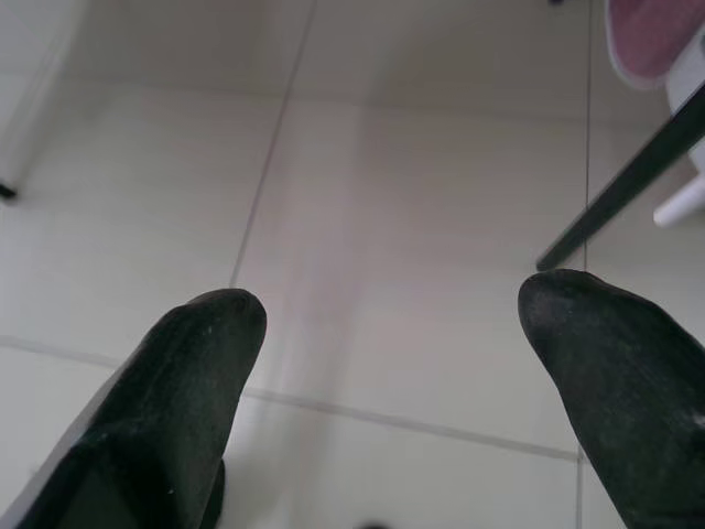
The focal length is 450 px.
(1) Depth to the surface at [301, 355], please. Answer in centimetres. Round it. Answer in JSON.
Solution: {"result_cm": 67}
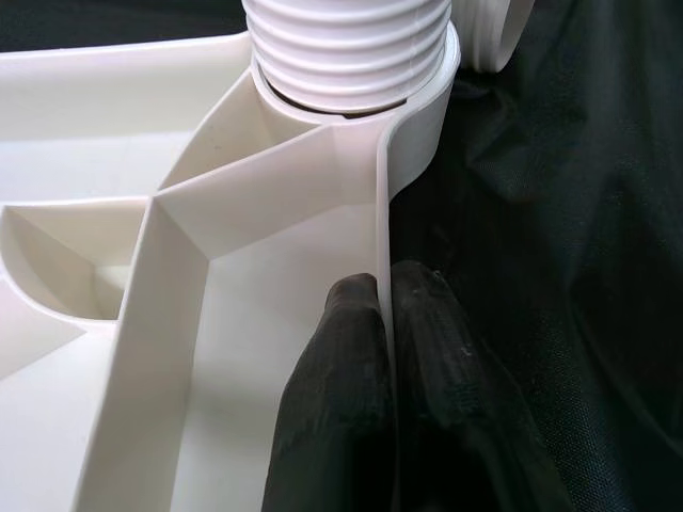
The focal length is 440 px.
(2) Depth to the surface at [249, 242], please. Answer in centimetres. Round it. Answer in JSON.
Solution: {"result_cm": 14}
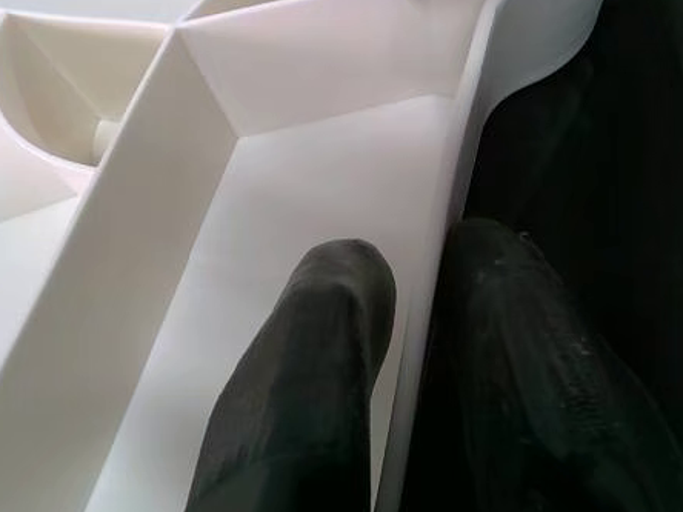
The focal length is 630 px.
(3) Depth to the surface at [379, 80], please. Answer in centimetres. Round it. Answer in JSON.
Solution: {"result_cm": 14}
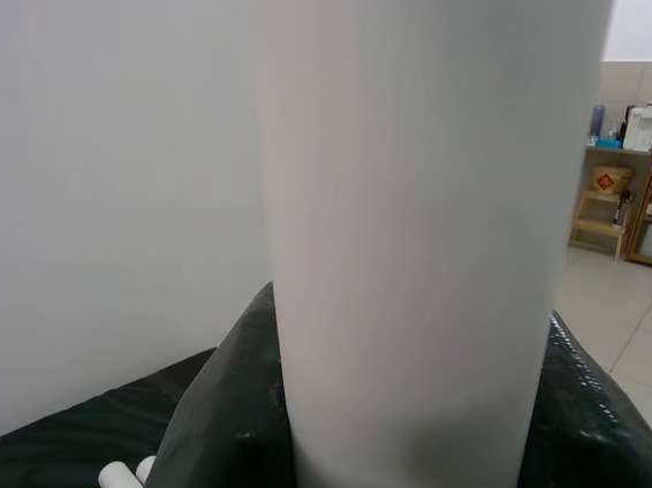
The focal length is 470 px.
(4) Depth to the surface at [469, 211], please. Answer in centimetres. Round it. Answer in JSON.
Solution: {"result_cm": 6}
